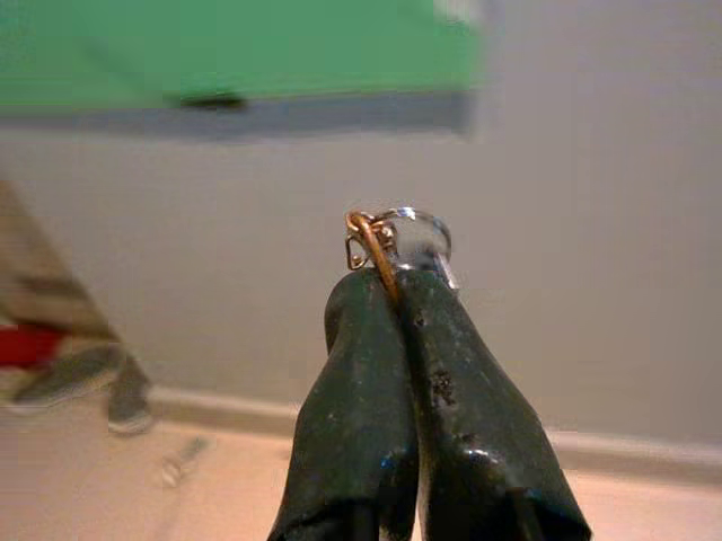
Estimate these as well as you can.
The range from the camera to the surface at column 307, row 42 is 39 centimeters.
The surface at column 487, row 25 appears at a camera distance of 37 centimeters.
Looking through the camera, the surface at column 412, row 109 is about 42 centimeters away.
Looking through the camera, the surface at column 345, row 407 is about 6 centimeters away.
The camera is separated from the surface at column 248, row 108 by 45 centimeters.
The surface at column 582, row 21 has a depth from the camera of 36 centimeters.
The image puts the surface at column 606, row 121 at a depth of 41 centimeters.
